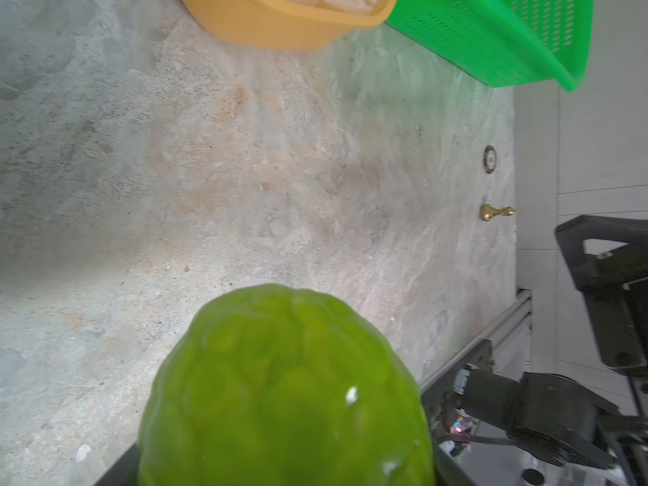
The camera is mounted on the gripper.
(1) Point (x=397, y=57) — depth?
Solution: approximately 34.6 cm
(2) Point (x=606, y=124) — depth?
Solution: approximately 55.5 cm
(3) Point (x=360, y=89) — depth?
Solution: approximately 30.9 cm
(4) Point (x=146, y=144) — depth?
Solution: approximately 17.4 cm
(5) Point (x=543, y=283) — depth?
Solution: approximately 65.2 cm
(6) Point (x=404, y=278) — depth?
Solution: approximately 37.2 cm
